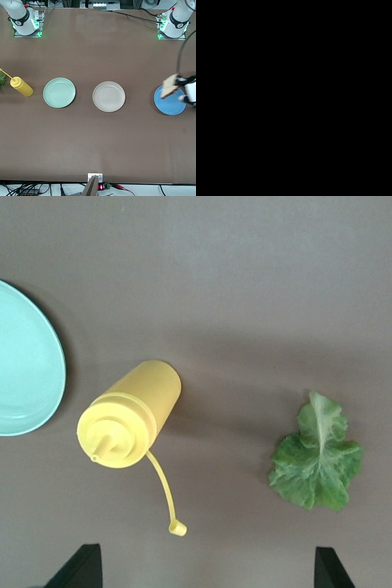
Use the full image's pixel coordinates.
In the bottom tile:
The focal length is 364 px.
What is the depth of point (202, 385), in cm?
45.4
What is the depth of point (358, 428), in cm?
46.3
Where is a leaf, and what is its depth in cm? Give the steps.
Pixel: (316, 454)
Endpoints: (285, 438), (356, 473)
Apparent span = sqrt((356 - 285)**2 + (473 - 438)**2) = 79 px
Physical span ~ 10.8 cm
Depth = focal length * physical span / apparent span = 364 * 10.8 / 79 = 49.8 cm
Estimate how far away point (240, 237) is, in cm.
38.9
